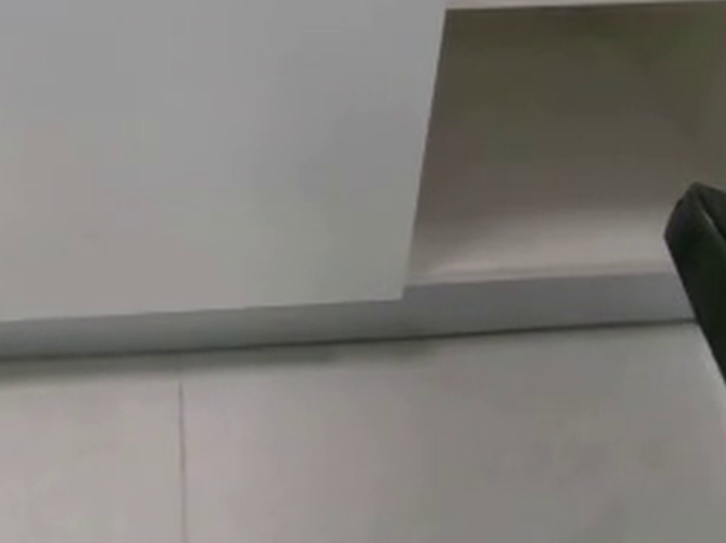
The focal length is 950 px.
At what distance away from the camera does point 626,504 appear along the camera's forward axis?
2.848 ft

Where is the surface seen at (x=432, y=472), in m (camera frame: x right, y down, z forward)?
(0.061, 0.184, 0.872)

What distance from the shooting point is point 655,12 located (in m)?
1.102

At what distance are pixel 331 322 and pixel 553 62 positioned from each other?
0.429 meters

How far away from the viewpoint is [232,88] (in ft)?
2.306

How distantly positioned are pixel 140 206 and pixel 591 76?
59.2 centimetres

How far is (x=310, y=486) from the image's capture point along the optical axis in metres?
0.845

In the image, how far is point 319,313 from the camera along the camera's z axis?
0.935 metres

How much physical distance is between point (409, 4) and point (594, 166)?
40.4cm

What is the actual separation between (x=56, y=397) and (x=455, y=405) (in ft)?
1.256

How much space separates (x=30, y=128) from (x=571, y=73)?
0.656m

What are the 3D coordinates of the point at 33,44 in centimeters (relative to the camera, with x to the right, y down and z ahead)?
(-23.4, -16.1, 65.6)

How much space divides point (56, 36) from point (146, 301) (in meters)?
0.257

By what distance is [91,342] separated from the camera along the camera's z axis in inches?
36.02

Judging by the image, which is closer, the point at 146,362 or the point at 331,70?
the point at 331,70

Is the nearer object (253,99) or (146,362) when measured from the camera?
(253,99)

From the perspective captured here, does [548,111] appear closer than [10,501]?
No

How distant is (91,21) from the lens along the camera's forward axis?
2.140 feet

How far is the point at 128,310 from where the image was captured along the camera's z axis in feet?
2.692

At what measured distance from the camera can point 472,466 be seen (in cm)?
87.9

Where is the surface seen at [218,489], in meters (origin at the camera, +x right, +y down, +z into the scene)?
(-0.128, 0.195, 0.833)
